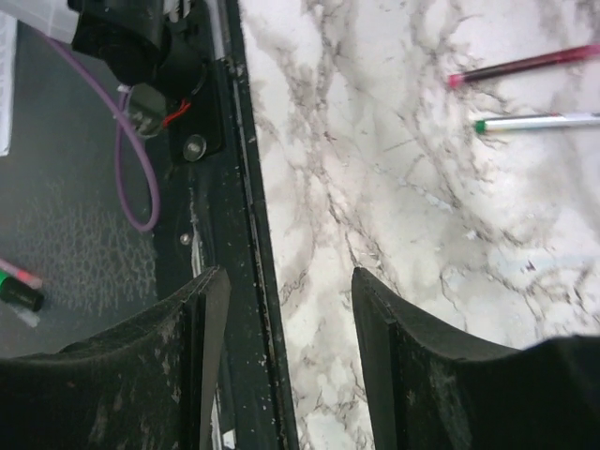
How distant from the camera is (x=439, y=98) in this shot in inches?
12.28

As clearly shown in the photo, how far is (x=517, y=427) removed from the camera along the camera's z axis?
39 mm

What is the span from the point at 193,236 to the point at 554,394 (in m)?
0.389

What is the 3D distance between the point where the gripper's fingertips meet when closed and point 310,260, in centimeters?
19.3

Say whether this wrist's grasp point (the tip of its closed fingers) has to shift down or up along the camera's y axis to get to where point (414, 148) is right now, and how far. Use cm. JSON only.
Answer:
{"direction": "up", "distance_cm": 8.7}

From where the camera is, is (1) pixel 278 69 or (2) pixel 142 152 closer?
(1) pixel 278 69

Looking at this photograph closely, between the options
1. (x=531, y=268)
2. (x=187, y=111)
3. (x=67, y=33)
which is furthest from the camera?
(x=187, y=111)

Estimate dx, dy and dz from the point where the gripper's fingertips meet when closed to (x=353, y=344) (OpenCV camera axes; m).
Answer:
(0.050, 0.081, 0.166)

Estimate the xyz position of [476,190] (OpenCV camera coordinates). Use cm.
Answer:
(13.8, -2.9, 29.1)

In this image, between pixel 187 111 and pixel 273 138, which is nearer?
pixel 273 138

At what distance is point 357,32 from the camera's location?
1.152 ft

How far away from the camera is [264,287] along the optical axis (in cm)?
35.7

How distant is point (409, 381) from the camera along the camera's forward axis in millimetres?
66

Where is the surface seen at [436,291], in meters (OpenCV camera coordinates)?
(0.107, 0.051, 0.294)

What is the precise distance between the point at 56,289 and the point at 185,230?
224mm

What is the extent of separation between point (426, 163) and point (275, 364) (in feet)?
0.741

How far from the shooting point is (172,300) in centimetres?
10.5

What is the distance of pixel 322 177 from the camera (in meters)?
0.347

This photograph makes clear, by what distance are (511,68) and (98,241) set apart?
18.68 inches

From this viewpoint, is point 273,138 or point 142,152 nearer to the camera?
point 273,138

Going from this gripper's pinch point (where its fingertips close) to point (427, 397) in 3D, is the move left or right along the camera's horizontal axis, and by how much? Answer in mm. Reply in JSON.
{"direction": "right", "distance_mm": 25}

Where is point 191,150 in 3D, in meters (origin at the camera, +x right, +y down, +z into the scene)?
(-0.123, -0.086, 0.407)

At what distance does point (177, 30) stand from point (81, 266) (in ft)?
1.039

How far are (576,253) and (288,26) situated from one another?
0.337m

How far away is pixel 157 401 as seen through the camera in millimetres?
76

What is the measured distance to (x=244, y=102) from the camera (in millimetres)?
396

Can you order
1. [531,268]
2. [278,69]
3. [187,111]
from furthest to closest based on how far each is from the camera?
[187,111] > [278,69] > [531,268]
